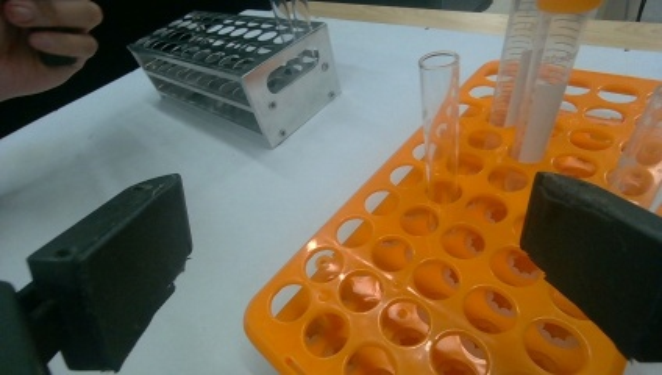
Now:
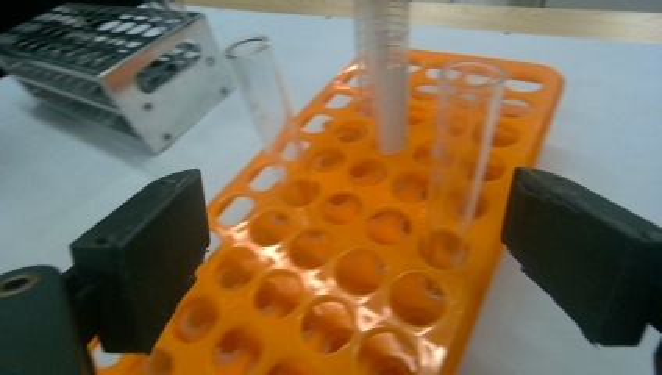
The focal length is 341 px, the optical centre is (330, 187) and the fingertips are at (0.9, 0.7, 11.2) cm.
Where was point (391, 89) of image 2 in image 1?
[545, 103]
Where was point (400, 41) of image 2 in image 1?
[568, 61]
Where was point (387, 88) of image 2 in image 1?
[543, 101]
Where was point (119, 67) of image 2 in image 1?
[256, 70]
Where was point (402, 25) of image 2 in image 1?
[571, 46]
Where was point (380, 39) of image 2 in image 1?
[542, 57]
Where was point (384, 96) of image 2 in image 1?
[537, 108]
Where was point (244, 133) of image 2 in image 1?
[352, 134]
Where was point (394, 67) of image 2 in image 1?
[552, 84]
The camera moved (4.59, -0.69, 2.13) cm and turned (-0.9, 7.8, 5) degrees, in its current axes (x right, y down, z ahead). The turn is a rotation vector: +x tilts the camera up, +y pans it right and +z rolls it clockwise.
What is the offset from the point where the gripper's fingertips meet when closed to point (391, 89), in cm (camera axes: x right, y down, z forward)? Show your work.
Same point in image 1: (545, 103)
Lens distortion: small
Corrected for the turn = (545, 103) rotated by (0.9, -7.8, -5) degrees = (478, 88)
Shift in x = 478 − 391 = 87 px
Pixels from centre = 478 − 330 = 148 px
Depth = (focal length × move right − pixels from centre × move ahead) ÷ shift = (341 × 4.59 − 148 × 2.13) ÷ 87 = (1565.19 − 315.24) ÷ 87 = 1249.95 ÷ 87 = 14.4 cm
Right of the camera = (x − centre x) × depth ÷ focal length = (391 − 330) × 14.4 ÷ 341 = 2.6 cm
Down from the camera = (y − centre y) × depth ÷ focal length = (89 − 187) × 14.4 ÷ 341 = -4.1 cm
Offset = (right, down, depth) − fingertips = (2.6, -4.1, 14.4) − (0.9, 0.7, 11.2) = (1.7, -4.8, 3.2) cm
Between the fingers? no
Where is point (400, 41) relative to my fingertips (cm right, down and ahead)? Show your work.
Same point in image 1: (568, 61)
Lens distortion: small
Corrected for the turn = (568, 61) rotated by (0.9, -7.8, -5) degrees = (495, 48)
Shift in x = 495 − 400 = 95 px
Pixels from centre = 495 − 330 = 165 px
Depth = (focal length × move right − pixels from centre × move ahead) ÷ shift = (341 × 4.59 − 165 × 2.13) ÷ 95 = (1565.19 − 351.45) ÷ 95 = 1213.74 ÷ 95 = 12.8 cm
Right of the camera = (x − centre x) × depth ÷ focal length = (400 − 330) × 12.8 ÷ 341 = 2.6 cm
Down from the camera = (y − centre y) × depth ÷ focal length = (41 − 187) × 12.8 ÷ 341 = -5.5 cm
Offset = (right, down, depth) − fingertips = (2.6, -5.5, 12.8) − (0.9, 0.7, 11.2) = (1.7, -6.2, 1.6) cm
Between the fingers? no
